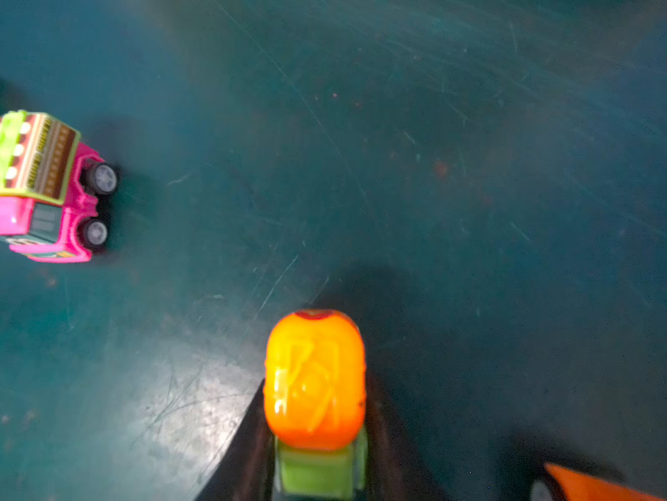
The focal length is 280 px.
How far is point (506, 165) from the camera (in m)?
0.11
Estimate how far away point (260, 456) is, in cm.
6.8
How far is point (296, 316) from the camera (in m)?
0.08
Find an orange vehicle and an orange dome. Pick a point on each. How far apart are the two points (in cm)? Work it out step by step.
Orange vehicle: at (565, 484), depth ≈ 7.6 cm
Orange dome: at (314, 393), depth ≈ 6.6 cm
Difference in the image plane ≈ 7.4 cm
Depth difference = 7.6 − 6.6 = 1.0 cm
Distance = √(difference in the image plane² + depth difference²) = √(7.4² + 1.0²) = 7.5 cm
